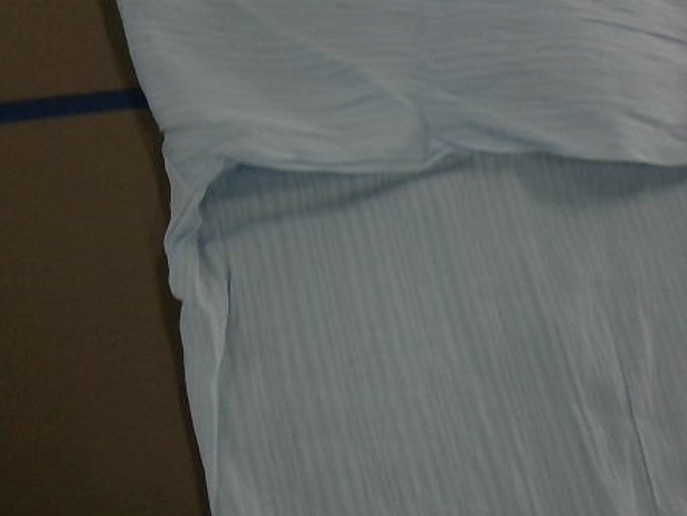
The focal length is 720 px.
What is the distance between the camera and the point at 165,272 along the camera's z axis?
289 mm

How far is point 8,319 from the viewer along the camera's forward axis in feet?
0.900

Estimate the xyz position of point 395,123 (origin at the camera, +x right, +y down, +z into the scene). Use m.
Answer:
(0.023, -0.059, 0.323)

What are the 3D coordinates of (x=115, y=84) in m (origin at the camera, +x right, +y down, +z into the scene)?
(-0.095, -0.072, 0.314)

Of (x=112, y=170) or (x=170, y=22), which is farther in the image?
(x=170, y=22)

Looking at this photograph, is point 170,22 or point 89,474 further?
point 170,22

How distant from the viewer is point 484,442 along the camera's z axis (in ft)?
0.925

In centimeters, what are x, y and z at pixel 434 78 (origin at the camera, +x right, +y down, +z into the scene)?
(4.2, -8.2, 33.4)

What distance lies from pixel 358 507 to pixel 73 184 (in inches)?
6.66

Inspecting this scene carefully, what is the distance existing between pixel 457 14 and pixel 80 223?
0.645 ft

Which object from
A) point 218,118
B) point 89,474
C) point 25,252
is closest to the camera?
point 89,474

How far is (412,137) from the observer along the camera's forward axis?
1.052ft

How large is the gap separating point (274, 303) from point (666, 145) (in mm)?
202

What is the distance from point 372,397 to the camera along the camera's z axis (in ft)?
0.926

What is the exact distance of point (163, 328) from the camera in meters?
0.281

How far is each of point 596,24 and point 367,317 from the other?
0.194 meters

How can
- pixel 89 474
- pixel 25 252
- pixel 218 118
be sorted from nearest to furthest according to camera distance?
pixel 89 474
pixel 25 252
pixel 218 118

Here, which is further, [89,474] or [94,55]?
[94,55]

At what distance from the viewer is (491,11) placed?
1.154 ft

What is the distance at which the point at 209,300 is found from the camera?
28.6cm

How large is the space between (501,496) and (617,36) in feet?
0.764

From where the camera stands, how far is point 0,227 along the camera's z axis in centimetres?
28.6
